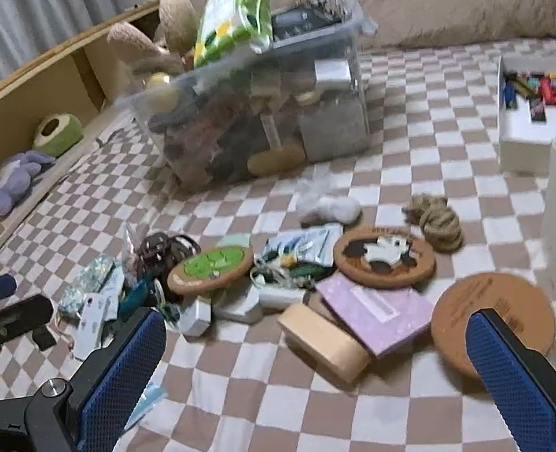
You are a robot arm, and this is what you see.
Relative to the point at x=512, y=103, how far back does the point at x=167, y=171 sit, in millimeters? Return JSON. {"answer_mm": 213}
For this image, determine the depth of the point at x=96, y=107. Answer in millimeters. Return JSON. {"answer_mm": 1143}
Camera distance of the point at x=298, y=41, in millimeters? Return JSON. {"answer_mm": 386}
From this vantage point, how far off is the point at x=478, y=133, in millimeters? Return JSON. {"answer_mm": 441}
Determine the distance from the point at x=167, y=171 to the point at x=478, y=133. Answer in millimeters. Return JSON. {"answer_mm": 551}
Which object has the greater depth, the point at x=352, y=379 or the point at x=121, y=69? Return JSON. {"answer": "point at x=121, y=69"}
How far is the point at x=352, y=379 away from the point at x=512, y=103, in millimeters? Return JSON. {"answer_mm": 488}
